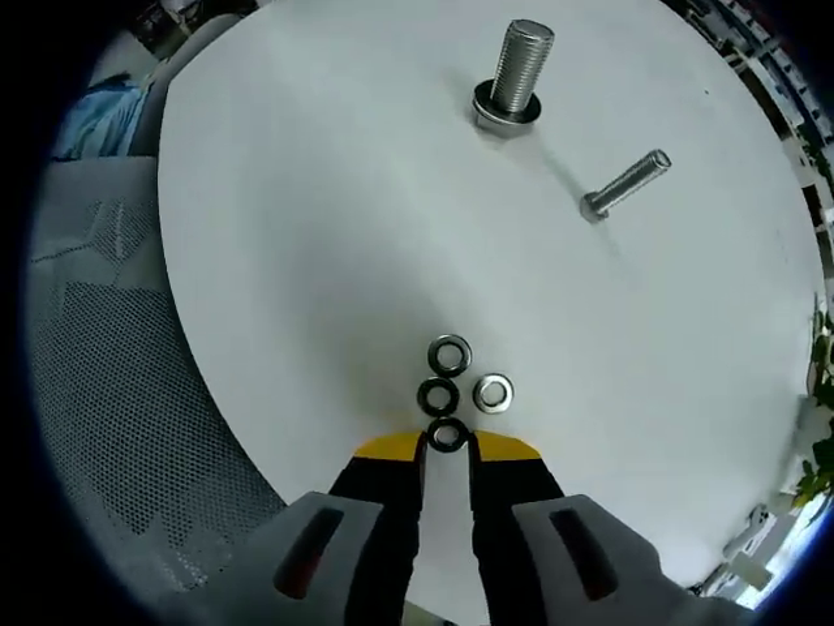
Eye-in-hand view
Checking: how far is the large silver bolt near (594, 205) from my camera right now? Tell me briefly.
The large silver bolt near (594, 205) is at a depth of 11.7 centimeters.
